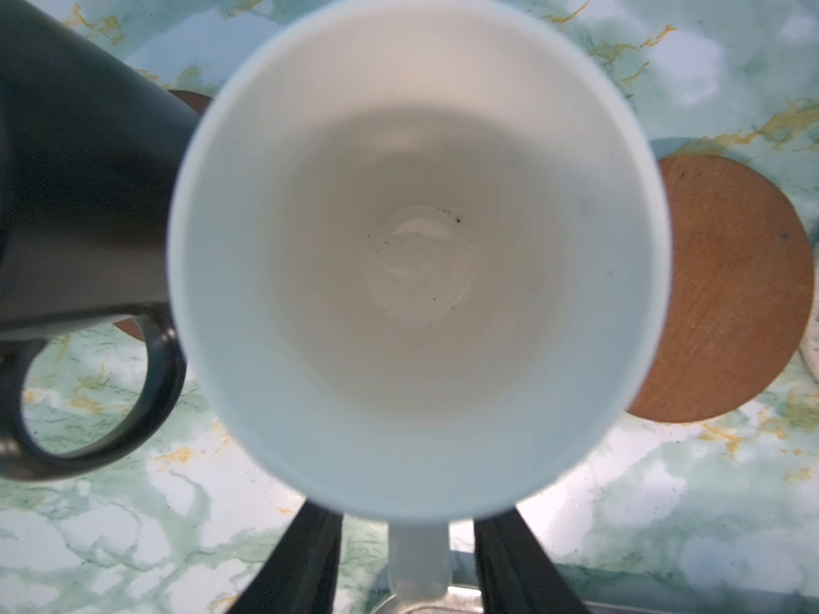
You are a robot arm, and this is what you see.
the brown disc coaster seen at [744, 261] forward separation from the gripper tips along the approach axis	2.9 in.
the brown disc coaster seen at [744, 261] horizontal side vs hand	Right.
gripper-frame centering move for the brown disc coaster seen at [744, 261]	5.8 in to the right; 1.2 in up.
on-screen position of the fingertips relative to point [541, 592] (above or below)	Above.
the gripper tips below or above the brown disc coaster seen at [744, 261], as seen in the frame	Below.
